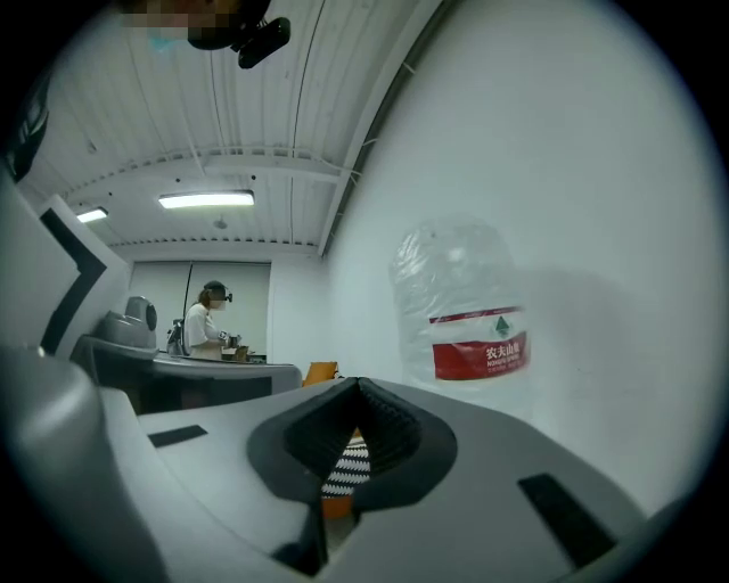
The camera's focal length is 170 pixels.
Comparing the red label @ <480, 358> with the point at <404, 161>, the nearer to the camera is the red label @ <480, 358>.
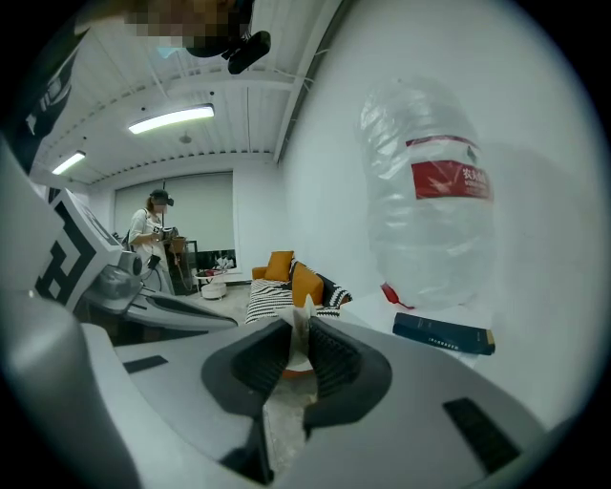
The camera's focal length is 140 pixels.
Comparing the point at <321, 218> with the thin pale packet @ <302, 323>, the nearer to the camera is the thin pale packet @ <302, 323>.
